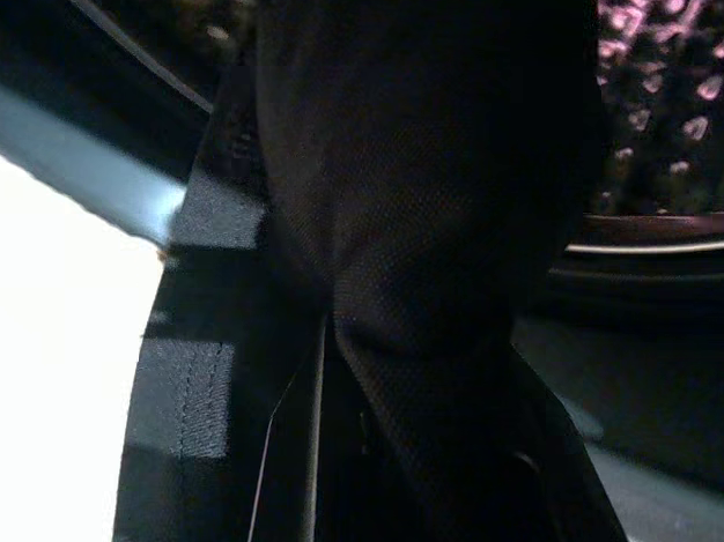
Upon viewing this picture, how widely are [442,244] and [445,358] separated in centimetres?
1.9

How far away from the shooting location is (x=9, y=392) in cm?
20.5

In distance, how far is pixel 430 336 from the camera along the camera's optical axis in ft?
0.248

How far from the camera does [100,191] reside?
0.662 ft

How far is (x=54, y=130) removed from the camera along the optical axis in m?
0.192

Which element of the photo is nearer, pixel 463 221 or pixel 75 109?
pixel 463 221

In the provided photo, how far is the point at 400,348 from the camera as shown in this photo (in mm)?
77

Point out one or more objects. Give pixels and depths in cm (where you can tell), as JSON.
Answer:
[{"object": "perforated drum", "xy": [662, 96]}, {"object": "black garment", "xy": [430, 223], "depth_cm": 7.4}]

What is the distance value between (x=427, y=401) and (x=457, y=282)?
0.020 meters

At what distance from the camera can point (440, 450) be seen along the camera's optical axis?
2.72 inches

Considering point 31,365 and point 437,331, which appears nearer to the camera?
point 437,331

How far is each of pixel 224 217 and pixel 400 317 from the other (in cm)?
6.4

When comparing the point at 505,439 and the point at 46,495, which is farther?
the point at 46,495

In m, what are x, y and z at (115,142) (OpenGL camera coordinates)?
(-0.112, 0.058, -0.202)

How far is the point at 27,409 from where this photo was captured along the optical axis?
0.204m

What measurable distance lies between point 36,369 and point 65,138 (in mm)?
106

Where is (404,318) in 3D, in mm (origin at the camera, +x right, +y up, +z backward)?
(7, -8, -75)

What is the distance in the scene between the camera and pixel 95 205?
0.662 feet
